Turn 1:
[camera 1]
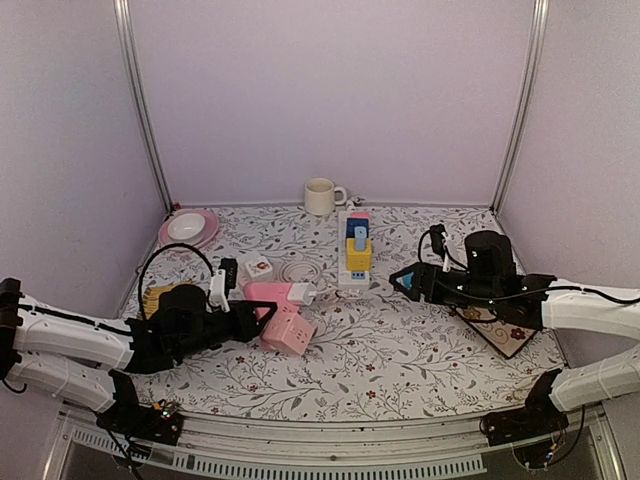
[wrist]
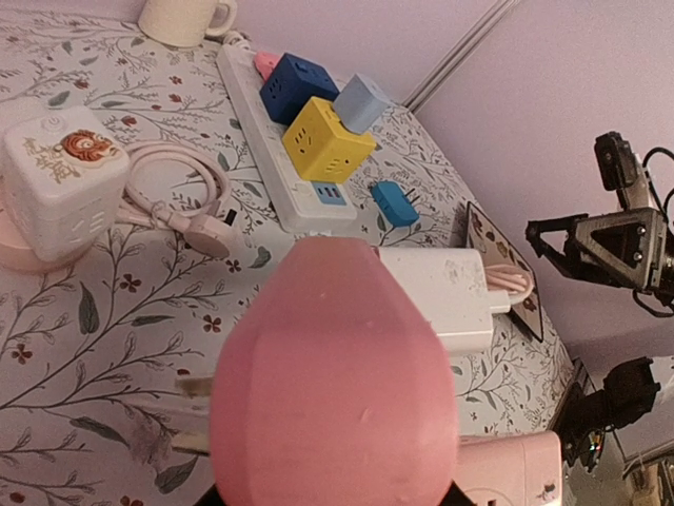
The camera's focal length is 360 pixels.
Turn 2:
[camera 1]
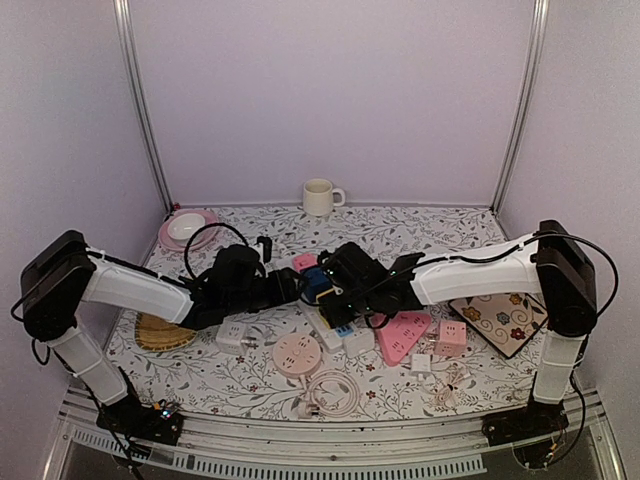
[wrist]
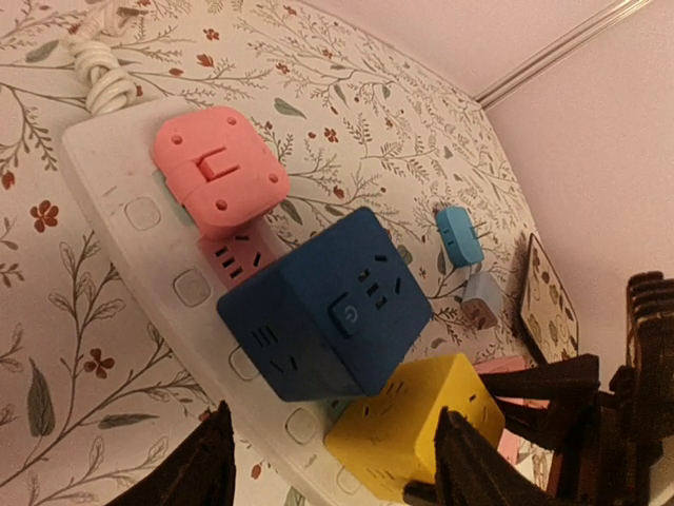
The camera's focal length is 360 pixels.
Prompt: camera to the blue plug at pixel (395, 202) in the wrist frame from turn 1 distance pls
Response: Around 453 millimeters.

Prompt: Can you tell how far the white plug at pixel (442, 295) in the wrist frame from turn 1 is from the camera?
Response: Around 124 millimeters.

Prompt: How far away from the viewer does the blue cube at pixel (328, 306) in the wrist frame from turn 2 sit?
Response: Around 120 millimeters.

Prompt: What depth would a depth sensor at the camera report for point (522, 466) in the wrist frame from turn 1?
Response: Around 87 millimeters.

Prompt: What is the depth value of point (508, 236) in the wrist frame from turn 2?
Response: Around 488 millimeters.

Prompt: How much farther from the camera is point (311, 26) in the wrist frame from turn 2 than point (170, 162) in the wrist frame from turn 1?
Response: 81 millimeters.

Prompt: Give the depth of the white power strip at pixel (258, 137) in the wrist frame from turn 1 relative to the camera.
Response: Around 349 millimeters.

